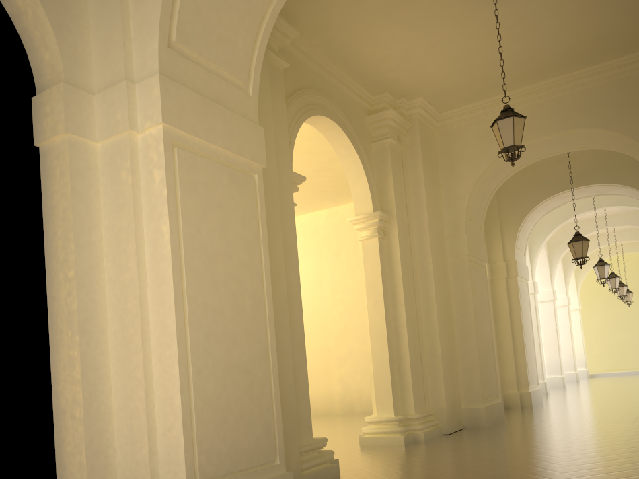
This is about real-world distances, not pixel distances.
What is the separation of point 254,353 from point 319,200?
13274 mm

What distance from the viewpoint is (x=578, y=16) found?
989 cm

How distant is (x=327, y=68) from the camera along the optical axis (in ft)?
34.5

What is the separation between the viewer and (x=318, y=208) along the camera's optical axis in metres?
19.5

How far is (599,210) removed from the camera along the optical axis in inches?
808

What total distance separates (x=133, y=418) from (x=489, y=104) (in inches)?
397

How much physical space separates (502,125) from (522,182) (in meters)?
8.47

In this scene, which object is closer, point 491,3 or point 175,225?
point 175,225

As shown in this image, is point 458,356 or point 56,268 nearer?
point 56,268

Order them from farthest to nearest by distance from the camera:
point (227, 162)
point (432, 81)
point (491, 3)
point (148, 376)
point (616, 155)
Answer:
point (616, 155), point (432, 81), point (491, 3), point (227, 162), point (148, 376)

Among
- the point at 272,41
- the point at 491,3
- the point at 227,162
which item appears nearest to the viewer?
the point at 227,162

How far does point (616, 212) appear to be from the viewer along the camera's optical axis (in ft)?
75.9

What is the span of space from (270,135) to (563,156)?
11046 millimetres

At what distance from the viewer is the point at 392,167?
1160cm

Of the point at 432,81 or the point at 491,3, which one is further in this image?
the point at 432,81

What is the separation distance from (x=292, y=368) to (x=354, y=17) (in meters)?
5.34

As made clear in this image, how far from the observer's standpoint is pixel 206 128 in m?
5.61

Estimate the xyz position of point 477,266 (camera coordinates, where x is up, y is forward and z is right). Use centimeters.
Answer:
(-58, 1289, 345)

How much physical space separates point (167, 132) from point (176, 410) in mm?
2337

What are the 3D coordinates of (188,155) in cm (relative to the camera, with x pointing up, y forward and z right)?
(73, 538, -115)

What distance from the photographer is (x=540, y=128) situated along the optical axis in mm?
12008

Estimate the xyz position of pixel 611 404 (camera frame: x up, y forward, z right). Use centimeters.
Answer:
(-408, 1425, 729)

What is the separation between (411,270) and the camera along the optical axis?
11565 millimetres
